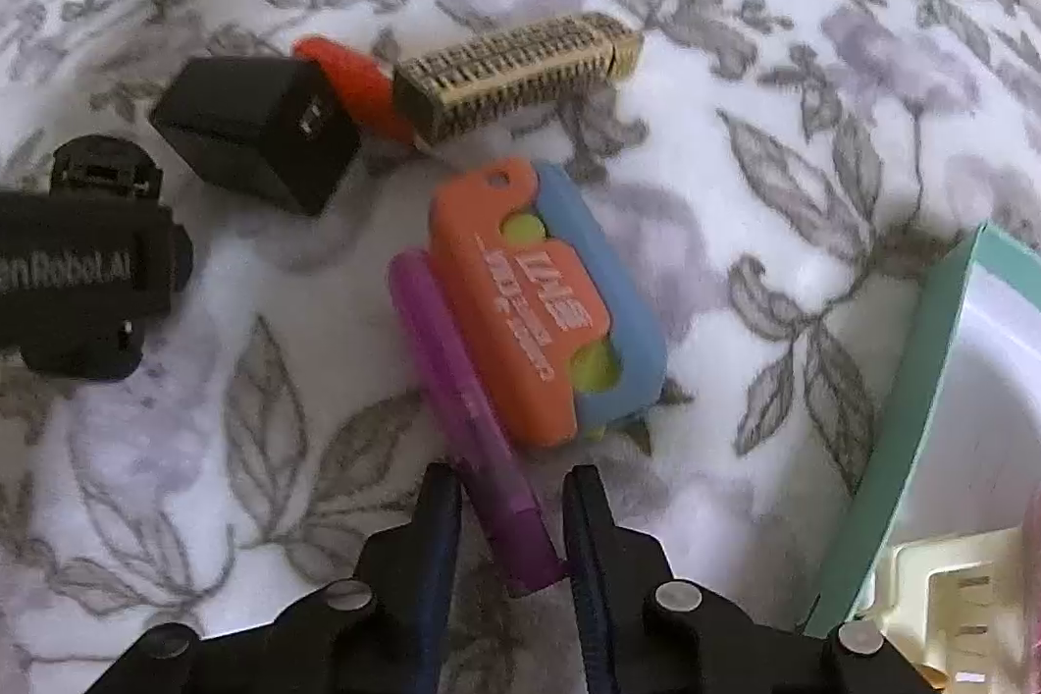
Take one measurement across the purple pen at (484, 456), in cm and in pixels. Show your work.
Actual span ~ 8.3 cm
Edge pixels: (398, 255), (541, 588)
Span in pixels = sqrt((541 - 398)**2 + (588 - 255)**2) = 362 px
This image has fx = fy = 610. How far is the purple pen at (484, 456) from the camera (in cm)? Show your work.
Distance = focal length * actual span / span in pixels = 610 * 8.3 / 362 = 14.0 cm
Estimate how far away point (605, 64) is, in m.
0.169
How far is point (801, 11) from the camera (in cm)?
18.8
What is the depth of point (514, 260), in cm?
13.8
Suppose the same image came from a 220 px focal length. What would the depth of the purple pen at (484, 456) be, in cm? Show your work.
Distance = focal length * actual span / span in pixels = 220 * 8.3 / 362 = 5.0 cm
